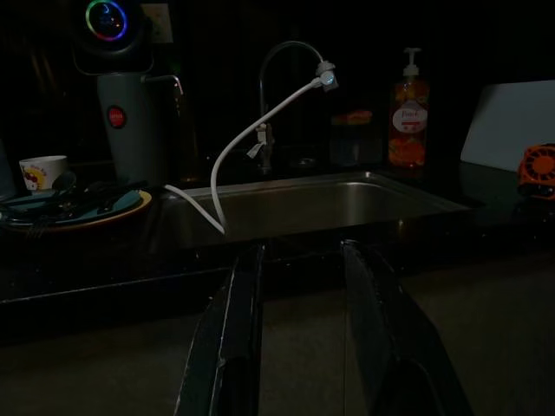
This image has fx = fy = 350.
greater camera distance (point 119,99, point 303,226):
point 303,226
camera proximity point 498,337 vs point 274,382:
point 274,382
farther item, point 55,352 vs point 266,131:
point 266,131
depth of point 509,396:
60 cm
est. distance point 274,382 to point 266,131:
55 cm
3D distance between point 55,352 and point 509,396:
70 cm
